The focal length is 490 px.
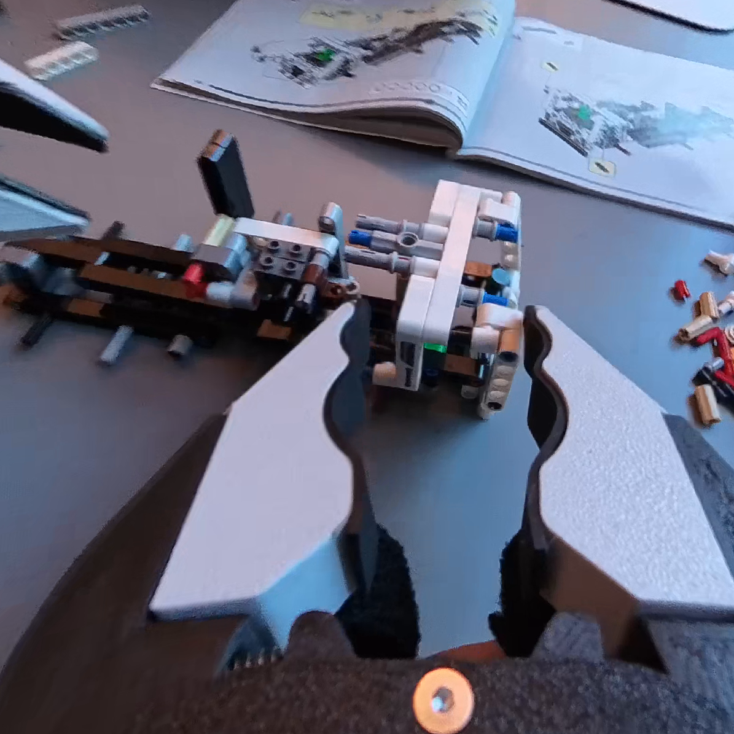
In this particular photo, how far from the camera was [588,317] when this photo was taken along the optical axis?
0.736 ft

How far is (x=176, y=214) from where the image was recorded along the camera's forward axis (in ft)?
0.870

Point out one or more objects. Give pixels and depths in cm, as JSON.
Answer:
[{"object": "white cab block", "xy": [456, 282], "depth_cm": 15.4}, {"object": "grey table", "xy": [22, 461], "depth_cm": 20.2}]

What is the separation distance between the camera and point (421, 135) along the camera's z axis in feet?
0.919

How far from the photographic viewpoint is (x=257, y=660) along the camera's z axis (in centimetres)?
6.8

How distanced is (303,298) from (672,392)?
163mm

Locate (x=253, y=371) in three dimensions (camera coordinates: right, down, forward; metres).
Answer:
(-0.045, 0.001, 0.217)

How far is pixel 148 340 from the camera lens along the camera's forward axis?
0.227 metres

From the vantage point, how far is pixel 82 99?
0.315m

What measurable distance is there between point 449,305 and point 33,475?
16.0 centimetres

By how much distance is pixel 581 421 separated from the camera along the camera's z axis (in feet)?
0.280

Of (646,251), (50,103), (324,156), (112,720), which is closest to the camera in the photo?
(112,720)

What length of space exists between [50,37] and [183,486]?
15.27 inches

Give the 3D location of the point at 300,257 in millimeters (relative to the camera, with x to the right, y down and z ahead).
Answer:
(-23, -40, 185)

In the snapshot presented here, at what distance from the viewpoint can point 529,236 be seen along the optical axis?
0.252m

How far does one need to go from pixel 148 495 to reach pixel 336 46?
34.5 cm

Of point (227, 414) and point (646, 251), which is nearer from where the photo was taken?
point (227, 414)
